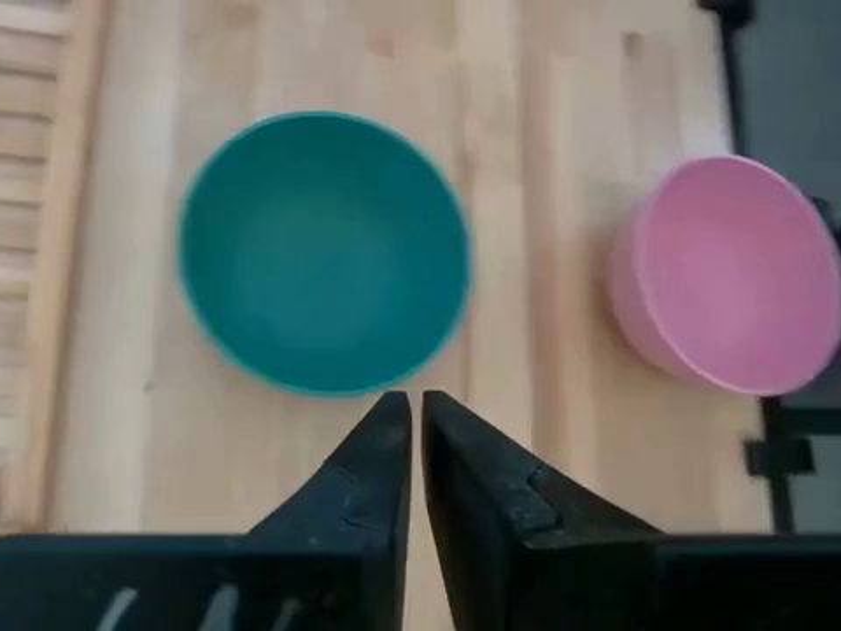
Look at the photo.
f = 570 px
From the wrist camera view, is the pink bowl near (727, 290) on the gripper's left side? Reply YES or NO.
NO
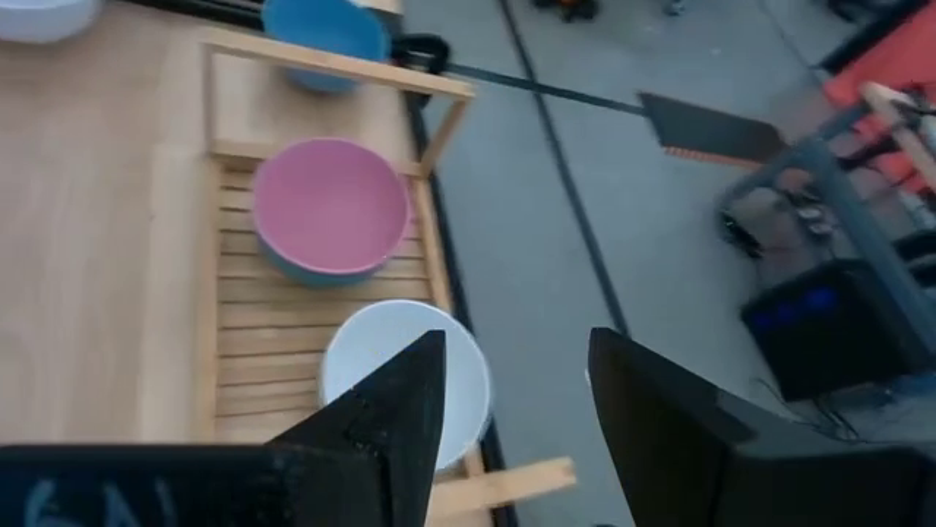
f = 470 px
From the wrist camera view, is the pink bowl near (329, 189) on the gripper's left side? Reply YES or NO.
YES
